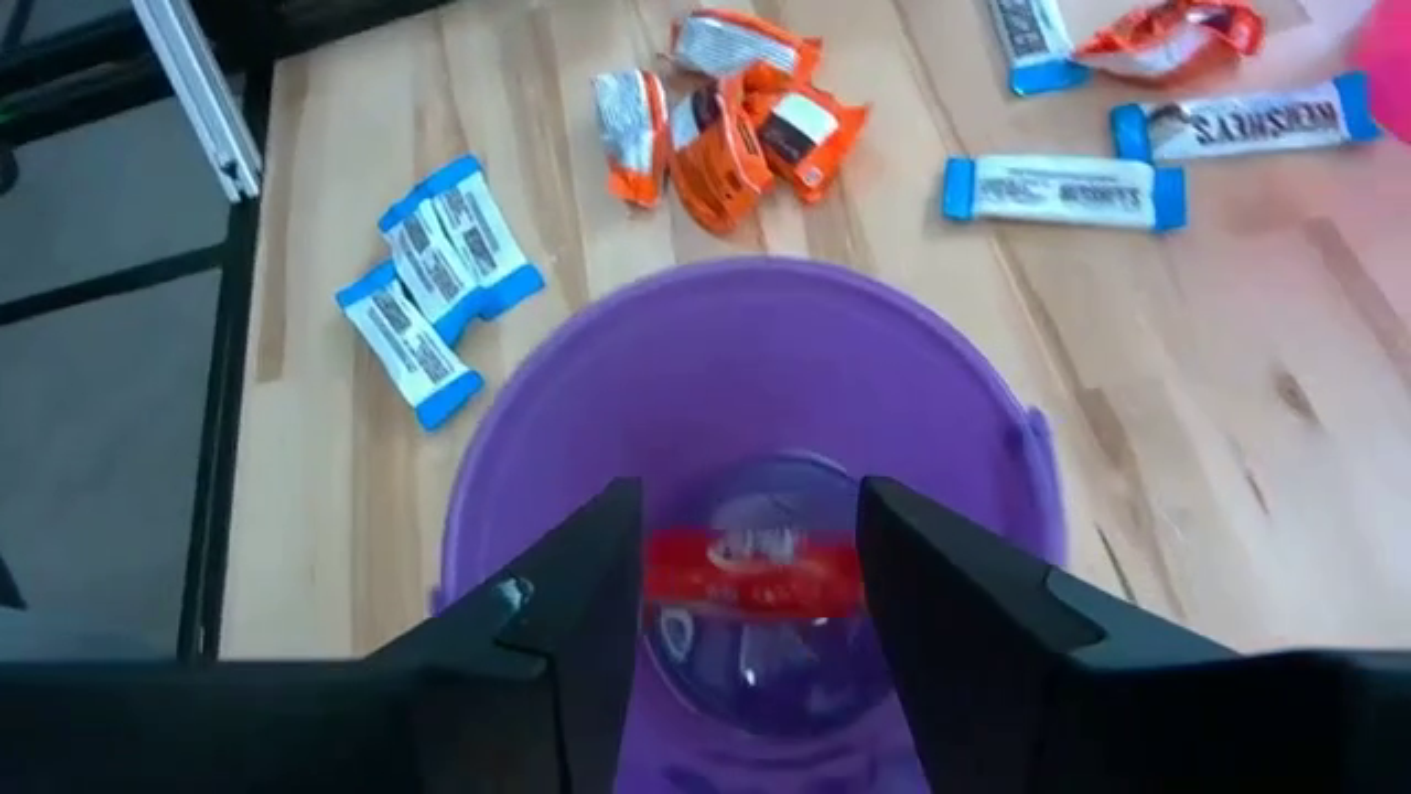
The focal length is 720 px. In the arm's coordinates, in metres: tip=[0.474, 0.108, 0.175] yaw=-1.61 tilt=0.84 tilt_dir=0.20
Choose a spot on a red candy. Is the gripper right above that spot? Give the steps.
Red candy: pixel (750, 576)
Spot straight below the gripper: (851, 644)
Error right in the picture ≈ -0.032 m
Error up in the picture ≈ 0.021 m
Picture right, in the arm's axes = (cos(yaw), sin(yaw)) = (cos(-1.61), sin(-1.61)) = (-0.039, -0.999)
Picture up, in the arm's axes = (-sin(yaw), cos(yaw)) = (0.999, -0.039)
Move = error right × picture right + error up × picture up = -0.032 × (-0.039, -0.999) + 0.021 × (0.999, -0.039) = (0.022, 0.031) m
Goal = tip + move = (0.474, 0.108) + (0.022, 0.031) = (0.496, 0.139) m
Distance to move = √(0.022² + 0.031²) = 0.038 m
Lined up (within 0.02 m)? 0.038 ≥ 0.02, so no
